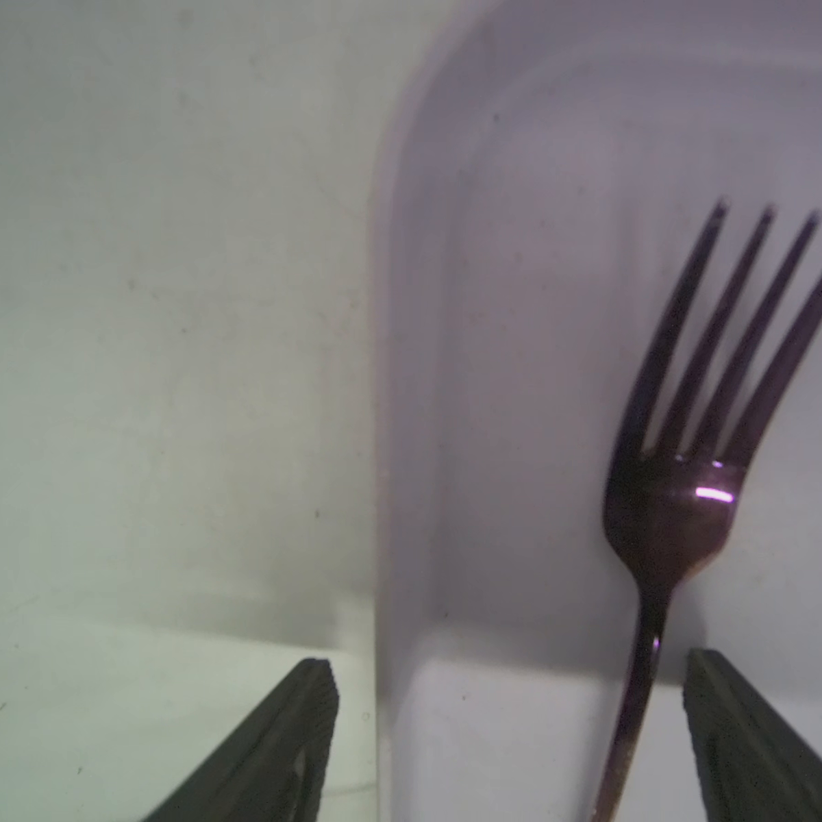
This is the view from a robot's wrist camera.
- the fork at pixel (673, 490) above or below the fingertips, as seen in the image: above
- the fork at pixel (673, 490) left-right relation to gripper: right
